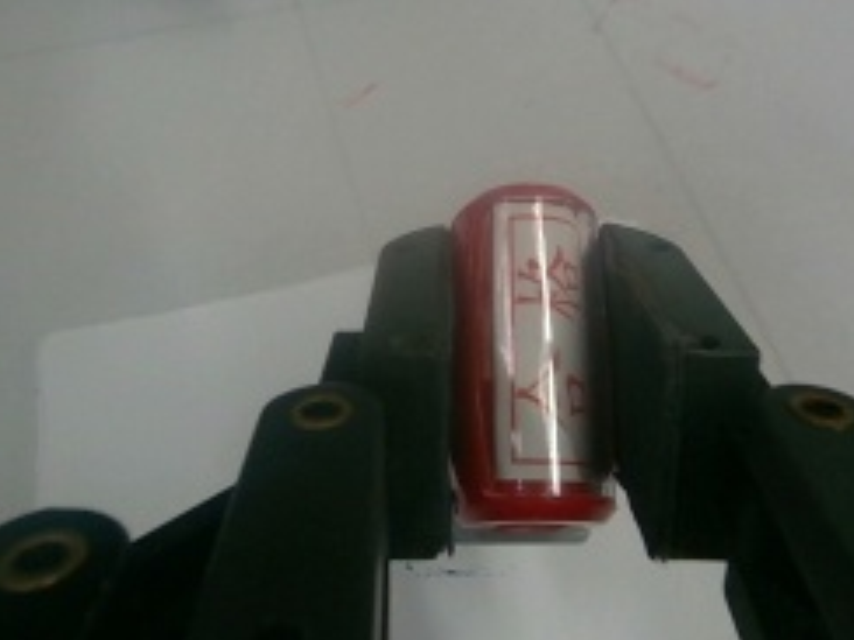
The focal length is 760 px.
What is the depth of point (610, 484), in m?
0.09
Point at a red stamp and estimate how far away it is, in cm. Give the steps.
Position in the image: (533, 347)
Opposite edges: (515, 186), (536, 524)
Span in pixels = √((536 - 515)² + (524 - 186)²) = 339 px
Actual span ≈ 4.4 cm
Depth = focal length × actual span / span in pixels = 760 × 4.4 / 339 = 9.9 cm
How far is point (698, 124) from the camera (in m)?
0.23
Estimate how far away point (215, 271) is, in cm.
19.5
